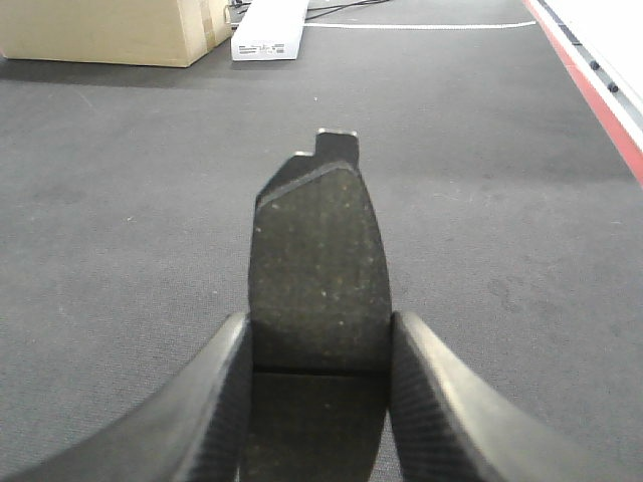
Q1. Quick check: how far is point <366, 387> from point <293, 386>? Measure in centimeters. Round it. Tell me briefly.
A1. Straight-line distance, point <366, 387> to point <293, 386>: 2 centimeters.

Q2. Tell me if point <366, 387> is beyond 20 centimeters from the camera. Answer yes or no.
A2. No

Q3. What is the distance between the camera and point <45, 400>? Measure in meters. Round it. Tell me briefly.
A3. Relative to the camera, point <45, 400> sits at a depth of 0.40 meters.

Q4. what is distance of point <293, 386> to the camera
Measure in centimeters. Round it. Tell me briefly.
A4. The depth of point <293, 386> is 12 centimeters.

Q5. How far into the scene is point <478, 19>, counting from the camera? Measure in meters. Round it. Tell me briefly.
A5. Point <478, 19> lies at roughly 1.26 meters from the camera.

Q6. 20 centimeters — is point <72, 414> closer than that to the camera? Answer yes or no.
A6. No

